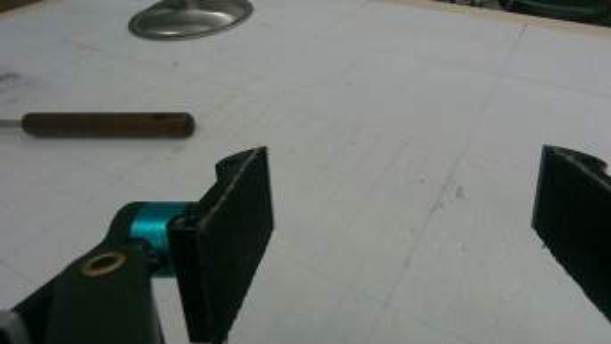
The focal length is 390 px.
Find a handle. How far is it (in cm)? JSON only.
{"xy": [45, 125], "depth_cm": 28.3}
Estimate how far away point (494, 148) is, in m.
0.271
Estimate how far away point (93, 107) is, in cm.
32.5
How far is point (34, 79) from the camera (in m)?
0.366
